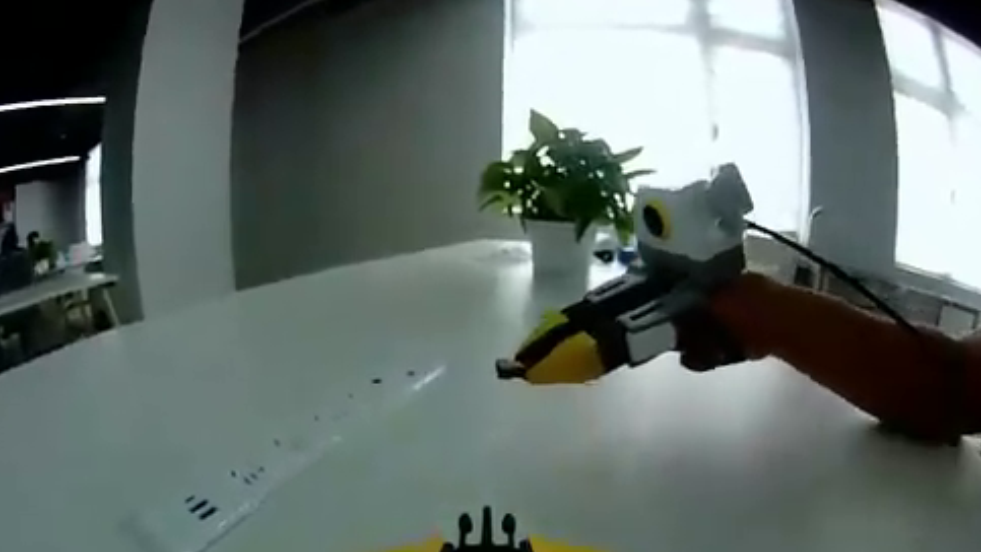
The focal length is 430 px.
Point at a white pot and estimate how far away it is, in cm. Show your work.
Pixel: (561, 256)
Edge pixels: (531, 247), (589, 251)
Size in the image = sqrt((589 - 531)^2 + (251 - 247)^2) = 58 px
Physical size ≈ 12.2 cm
Distance = focal length * physical size / size in the image = 430 * 12.2 / 58 = 90.4 cm
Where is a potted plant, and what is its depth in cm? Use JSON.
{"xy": [565, 185], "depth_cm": 77.7}
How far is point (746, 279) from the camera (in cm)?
26.4
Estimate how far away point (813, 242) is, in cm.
159.0
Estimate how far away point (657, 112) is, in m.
1.850
